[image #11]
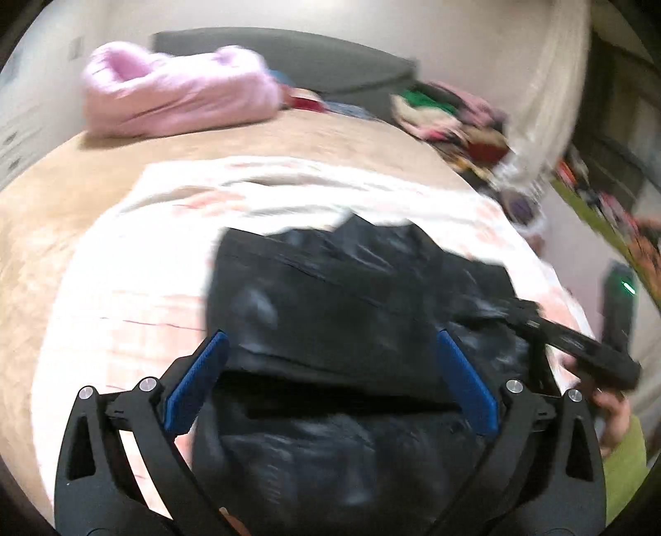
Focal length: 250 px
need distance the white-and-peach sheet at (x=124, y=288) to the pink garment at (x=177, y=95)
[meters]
Around 0.722 metres
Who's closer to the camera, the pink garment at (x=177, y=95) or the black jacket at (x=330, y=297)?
The black jacket
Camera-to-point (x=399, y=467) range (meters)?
Around 0.151 metres
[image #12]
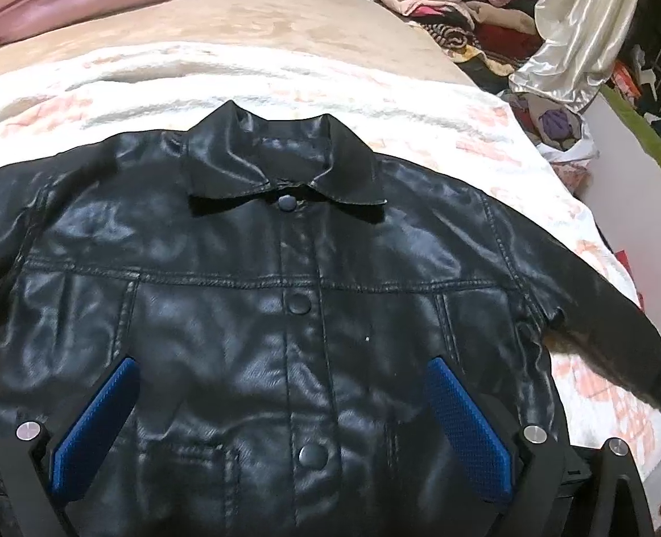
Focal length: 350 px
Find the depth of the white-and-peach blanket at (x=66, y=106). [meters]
Around 0.298 metres
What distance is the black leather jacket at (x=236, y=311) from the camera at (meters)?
Around 0.220 metres
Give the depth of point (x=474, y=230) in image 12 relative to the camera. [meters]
Around 0.325 metres
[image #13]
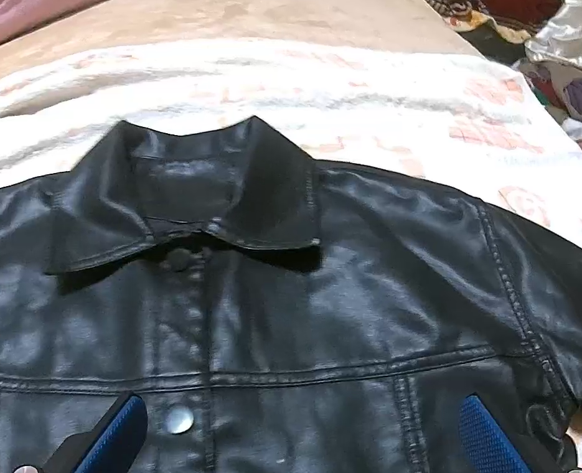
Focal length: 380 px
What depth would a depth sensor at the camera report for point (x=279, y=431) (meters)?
Around 0.167 metres
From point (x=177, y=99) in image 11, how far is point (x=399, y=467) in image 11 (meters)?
Around 0.997 metres
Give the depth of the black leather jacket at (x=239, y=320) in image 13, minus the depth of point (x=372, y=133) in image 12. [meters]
-0.226 metres
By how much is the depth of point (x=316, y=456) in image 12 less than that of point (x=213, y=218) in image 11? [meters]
0.178 metres
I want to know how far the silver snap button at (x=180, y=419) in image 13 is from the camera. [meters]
Around 0.164 metres
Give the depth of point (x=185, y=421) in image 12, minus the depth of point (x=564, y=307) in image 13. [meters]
-0.036 metres
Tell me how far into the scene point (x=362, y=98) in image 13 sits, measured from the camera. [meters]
Around 0.406 metres
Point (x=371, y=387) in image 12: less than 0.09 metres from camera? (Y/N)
N
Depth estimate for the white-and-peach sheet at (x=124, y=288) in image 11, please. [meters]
Around 0.223 metres
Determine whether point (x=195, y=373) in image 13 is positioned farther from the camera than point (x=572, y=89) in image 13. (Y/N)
N
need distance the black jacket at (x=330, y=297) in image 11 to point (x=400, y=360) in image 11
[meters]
Around 0.092 metres
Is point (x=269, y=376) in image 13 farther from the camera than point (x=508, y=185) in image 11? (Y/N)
N
